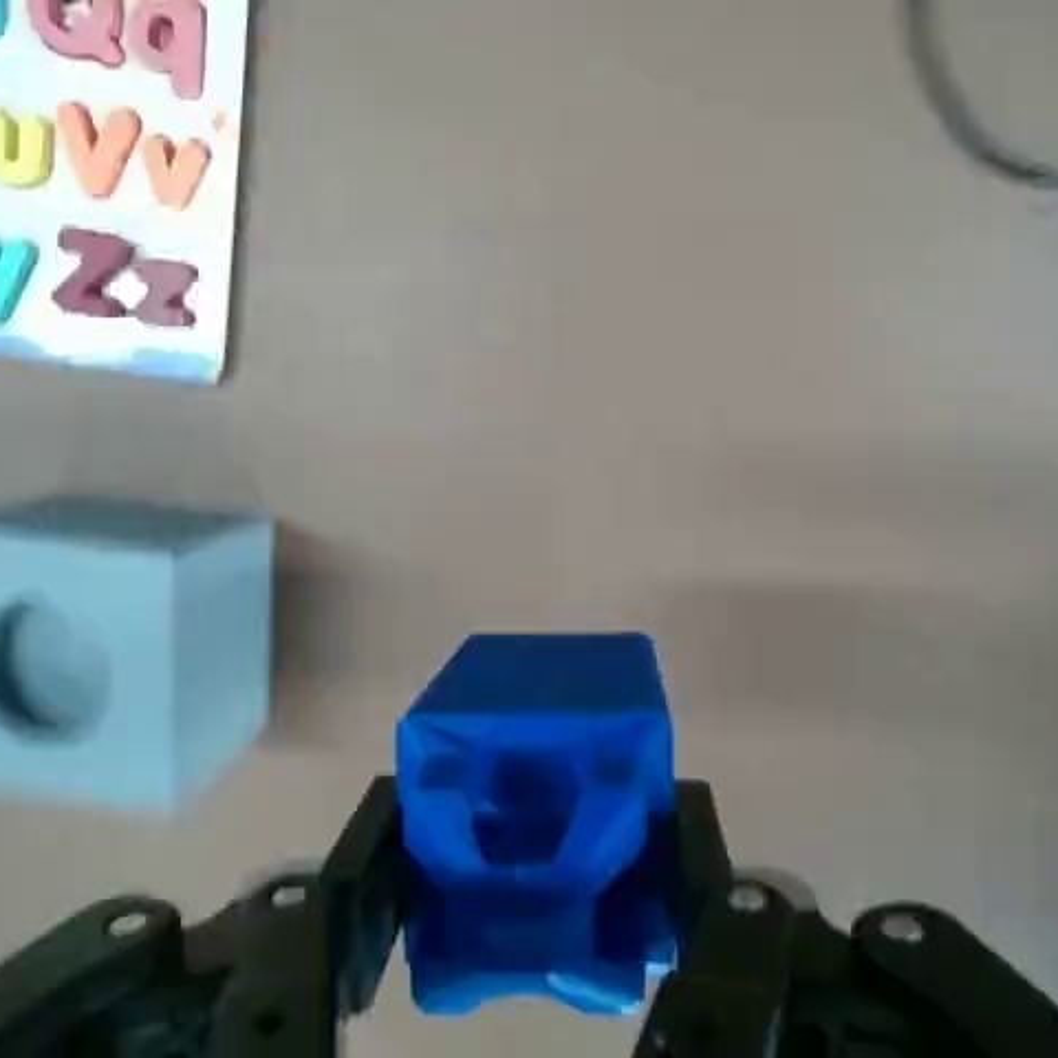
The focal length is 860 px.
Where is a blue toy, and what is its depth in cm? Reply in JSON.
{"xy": [534, 816], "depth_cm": 13.5}
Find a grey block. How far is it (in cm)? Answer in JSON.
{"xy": [82, 651], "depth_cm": 29.2}
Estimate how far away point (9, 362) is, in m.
0.345
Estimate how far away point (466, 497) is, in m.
0.348
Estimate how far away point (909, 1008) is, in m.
0.091
